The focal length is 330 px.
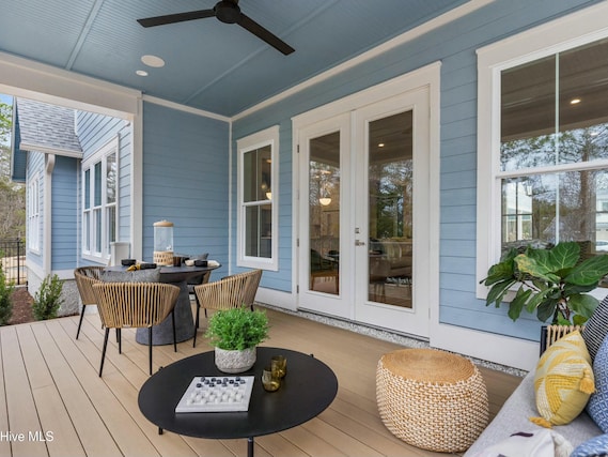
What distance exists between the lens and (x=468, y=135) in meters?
2.94

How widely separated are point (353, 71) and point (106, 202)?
15.0 ft

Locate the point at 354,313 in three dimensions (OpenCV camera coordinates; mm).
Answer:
(575, 970, 3851)

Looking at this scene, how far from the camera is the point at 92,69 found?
13.4 feet

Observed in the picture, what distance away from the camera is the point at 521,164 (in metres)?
2.70

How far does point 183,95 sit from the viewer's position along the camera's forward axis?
15.9 feet

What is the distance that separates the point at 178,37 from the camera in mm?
3421

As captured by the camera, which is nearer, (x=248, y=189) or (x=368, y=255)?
(x=368, y=255)

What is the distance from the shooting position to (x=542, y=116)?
2.62 metres

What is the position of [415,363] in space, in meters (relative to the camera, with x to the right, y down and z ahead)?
(0.64, 0.77, 1.93)

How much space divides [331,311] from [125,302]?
2.33m

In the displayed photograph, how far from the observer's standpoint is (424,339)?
323 cm

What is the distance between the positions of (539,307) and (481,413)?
3.05 feet

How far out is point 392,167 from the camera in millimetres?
3557

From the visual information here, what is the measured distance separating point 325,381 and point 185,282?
7.37ft

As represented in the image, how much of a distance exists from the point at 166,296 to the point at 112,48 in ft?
9.29

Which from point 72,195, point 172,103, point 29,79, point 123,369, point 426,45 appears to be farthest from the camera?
point 72,195

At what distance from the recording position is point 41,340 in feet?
11.1

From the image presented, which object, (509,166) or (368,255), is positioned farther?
(368,255)

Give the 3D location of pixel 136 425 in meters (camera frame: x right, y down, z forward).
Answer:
(-0.99, 1.16, 1.95)

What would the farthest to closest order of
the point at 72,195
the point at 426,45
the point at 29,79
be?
the point at 72,195 > the point at 29,79 > the point at 426,45

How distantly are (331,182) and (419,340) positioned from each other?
2.05 m

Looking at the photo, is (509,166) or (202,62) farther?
(202,62)
